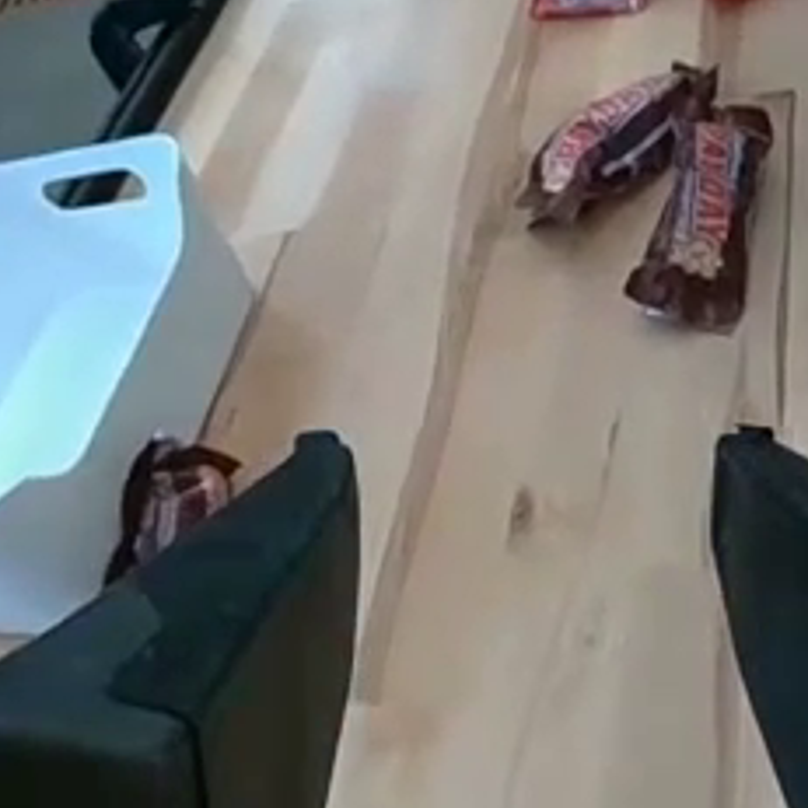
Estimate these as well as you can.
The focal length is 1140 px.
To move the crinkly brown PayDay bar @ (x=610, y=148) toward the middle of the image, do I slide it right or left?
left
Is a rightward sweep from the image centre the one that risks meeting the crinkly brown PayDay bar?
yes
